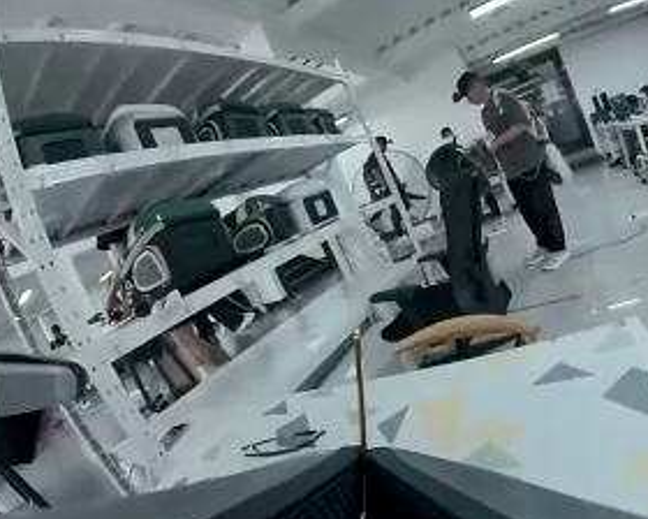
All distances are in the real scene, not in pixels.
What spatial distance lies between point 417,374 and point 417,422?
0.128 metres

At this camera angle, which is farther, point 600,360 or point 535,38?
point 535,38

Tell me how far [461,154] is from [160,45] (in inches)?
46.30

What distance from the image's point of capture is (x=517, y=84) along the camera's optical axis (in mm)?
4255

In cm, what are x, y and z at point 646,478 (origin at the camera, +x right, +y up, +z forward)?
(25.3, -17.5, 17.7)

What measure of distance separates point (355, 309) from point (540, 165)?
1.924 m

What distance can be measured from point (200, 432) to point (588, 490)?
3.254ft

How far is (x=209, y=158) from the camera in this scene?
3.770 ft

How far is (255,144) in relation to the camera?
1.284 m

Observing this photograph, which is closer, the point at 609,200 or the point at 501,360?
the point at 501,360

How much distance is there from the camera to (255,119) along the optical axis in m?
1.468

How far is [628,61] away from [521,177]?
3.569m

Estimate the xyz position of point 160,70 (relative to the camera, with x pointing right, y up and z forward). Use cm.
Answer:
(-63.8, 72.2, 123.0)

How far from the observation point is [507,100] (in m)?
2.323

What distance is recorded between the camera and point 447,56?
420.8 centimetres

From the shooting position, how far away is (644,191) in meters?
2.778

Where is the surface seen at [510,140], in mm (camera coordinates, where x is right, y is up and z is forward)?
(1352, 906, 2295)

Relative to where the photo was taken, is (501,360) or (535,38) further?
(535,38)

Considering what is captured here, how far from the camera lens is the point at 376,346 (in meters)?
1.607

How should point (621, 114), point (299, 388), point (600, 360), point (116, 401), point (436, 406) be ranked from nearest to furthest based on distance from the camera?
point (600, 360), point (436, 406), point (116, 401), point (299, 388), point (621, 114)

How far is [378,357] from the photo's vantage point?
1.511 metres

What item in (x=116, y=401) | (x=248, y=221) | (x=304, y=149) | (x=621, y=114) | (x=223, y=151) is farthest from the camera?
(x=621, y=114)

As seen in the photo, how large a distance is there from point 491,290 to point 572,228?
233.4 cm
